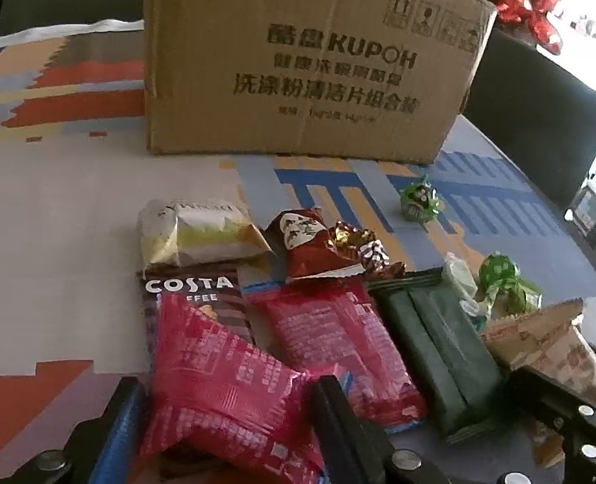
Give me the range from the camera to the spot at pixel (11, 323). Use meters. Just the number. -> 0.133
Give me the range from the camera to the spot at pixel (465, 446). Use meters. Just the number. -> 0.144
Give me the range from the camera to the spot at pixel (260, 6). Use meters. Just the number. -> 0.191
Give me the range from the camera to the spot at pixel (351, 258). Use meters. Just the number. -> 0.181
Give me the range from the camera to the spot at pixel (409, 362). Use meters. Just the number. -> 0.159
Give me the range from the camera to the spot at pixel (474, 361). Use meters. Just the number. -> 0.162
